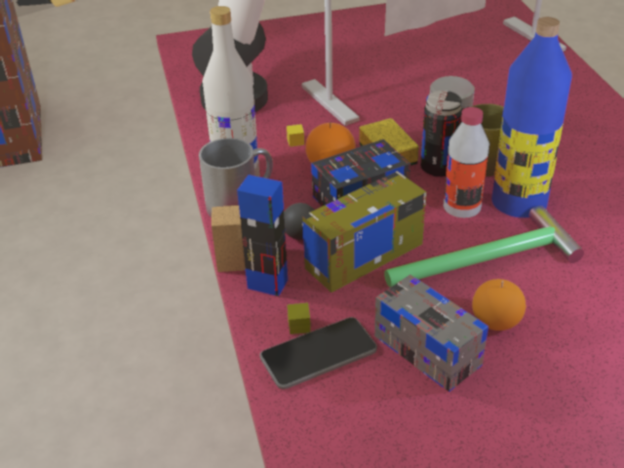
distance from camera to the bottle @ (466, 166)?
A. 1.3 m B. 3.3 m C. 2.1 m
A.

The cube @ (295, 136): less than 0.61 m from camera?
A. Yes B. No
B.

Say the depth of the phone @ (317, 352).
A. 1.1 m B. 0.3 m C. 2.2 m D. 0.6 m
A.

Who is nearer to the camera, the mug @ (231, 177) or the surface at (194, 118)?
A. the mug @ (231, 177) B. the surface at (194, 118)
A.

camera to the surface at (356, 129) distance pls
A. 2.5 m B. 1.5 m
B.

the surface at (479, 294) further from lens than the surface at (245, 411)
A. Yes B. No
B.

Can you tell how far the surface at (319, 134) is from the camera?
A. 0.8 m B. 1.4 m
B.

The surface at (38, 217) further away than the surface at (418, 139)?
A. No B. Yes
B.

